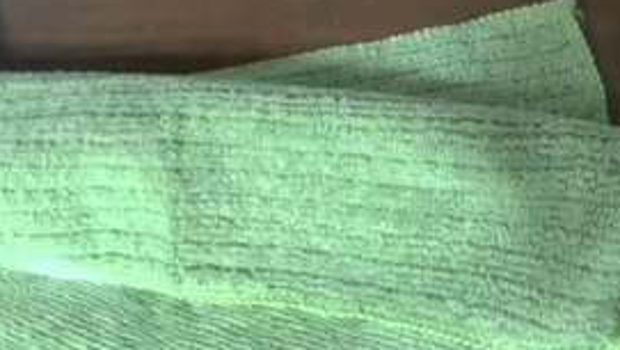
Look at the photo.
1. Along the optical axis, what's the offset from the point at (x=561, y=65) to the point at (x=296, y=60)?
3.4 cm
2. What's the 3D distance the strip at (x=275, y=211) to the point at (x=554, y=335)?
8.0 cm
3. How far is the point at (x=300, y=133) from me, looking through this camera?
20.4 cm
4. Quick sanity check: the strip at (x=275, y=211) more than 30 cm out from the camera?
nope
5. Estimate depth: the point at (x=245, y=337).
22.7 cm
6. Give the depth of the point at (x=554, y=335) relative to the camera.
18.0 cm
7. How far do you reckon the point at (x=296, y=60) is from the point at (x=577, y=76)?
8.8 cm
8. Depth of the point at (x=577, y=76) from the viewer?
20.4 cm
